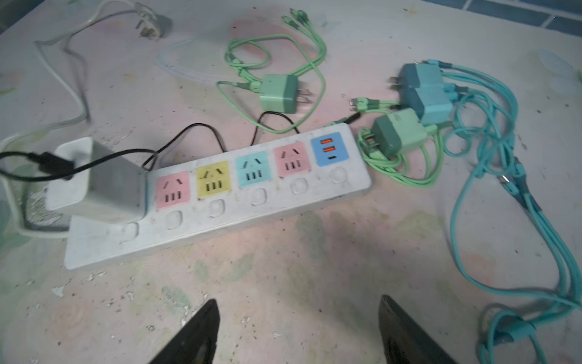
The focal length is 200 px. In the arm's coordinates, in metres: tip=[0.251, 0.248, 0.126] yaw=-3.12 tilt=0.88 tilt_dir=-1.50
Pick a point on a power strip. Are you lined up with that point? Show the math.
Power strip: at (240, 219)
Spot straight below the gripper: (301, 296)
Error right in the image: about -0.058 m
Error up in the image: about 0.063 m
Image right, in the arm's axes = (cos(yaw), sin(yaw)) = (cos(-3.12), sin(-3.12)) = (-1.000, -0.022)
Image up, in the arm's axes = (-sin(yaw), cos(yaw)) = (0.022, -1.000)
Move = error right * image right + error up * image up = -0.058 * (-1.000, -0.022) + 0.063 * (0.022, -1.000) = (0.059, -0.062) m
Target = tip + move = (0.251, 0.248) + (0.059, -0.062) = (0.310, 0.186) m
Distance to move = sqrt(0.059^2 + (-0.062)^2) = 0.086 m
Lined up (within 0.02 m)? 0.086 >= 0.02, so no
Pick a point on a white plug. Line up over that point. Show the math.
White plug: at (104, 185)
Spot straight below the gripper: (301, 296)
Error right in the image: about -0.156 m
Error up in the image: about 0.078 m
Image right, in the arm's axes = (cos(yaw), sin(yaw)) = (cos(-3.12), sin(-3.12)) = (-1.000, -0.022)
Image up, in the arm's axes = (-sin(yaw), cos(yaw)) = (0.022, -1.000)
Move = error right * image right + error up * image up = -0.156 * (-1.000, -0.022) + 0.078 * (0.022, -1.000) = (0.158, -0.075) m
Target = tip + move = (0.251, 0.248) + (0.158, -0.075) = (0.409, 0.173) m
Distance to move = sqrt(0.158^2 + (-0.075)^2) = 0.175 m
Lined up to begin with (within 0.02 m)? 0.175 >= 0.02, so no
